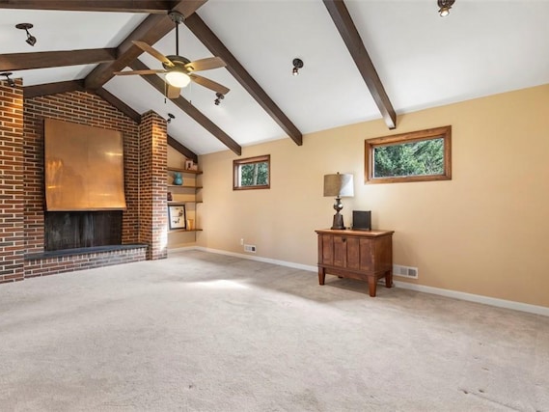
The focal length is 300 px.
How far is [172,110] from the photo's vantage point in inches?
238

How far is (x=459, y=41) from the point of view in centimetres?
293

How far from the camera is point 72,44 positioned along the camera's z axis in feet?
12.9

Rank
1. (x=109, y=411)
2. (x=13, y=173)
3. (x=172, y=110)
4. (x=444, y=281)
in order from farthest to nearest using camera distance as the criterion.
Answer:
(x=172, y=110)
(x=13, y=173)
(x=444, y=281)
(x=109, y=411)

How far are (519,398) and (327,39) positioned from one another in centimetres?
358

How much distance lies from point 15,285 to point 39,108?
10.1ft

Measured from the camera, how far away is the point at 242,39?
3752 mm

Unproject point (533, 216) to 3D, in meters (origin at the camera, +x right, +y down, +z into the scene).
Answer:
(2.77, 0.11, 3.08)

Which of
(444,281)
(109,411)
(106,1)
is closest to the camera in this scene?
(109,411)

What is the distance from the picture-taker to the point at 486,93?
3369 mm

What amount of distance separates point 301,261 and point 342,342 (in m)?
2.89

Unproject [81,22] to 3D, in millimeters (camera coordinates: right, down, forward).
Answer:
(-2149, -2048, 3444)

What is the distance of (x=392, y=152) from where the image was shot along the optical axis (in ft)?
14.0

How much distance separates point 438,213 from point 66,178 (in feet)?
19.9

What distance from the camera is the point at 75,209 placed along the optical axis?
5.53m

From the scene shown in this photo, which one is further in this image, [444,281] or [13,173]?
[13,173]

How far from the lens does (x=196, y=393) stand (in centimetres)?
187

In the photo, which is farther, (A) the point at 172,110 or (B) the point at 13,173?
(A) the point at 172,110

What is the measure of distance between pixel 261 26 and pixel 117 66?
96.1 inches

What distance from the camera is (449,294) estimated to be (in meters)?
3.64

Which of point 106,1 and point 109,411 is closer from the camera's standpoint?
point 109,411

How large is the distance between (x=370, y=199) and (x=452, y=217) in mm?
1125

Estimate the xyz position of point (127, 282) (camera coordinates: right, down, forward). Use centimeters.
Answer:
(-215, 112, 451)
